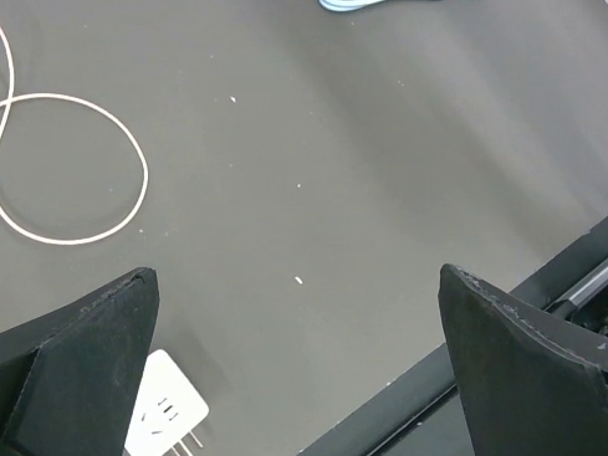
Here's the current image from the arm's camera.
In this image, the depth of pixel x=179, y=68 is roughly 18.3 in.
Pixel x=179, y=68 and pixel x=21, y=280 are 9.4 in apart.
The nearer to the camera, of pixel x=371, y=311 and pixel x=474, y=93, is pixel x=371, y=311.
In this image, the depth of pixel x=596, y=270 is roughly 20.2 in.
Comparing how far pixel x=515, y=276 and pixel x=21, y=280 are from the camera, the nearer is pixel x=21, y=280.
Pixel x=219, y=249 has a depth from the camera of 16.8 in.
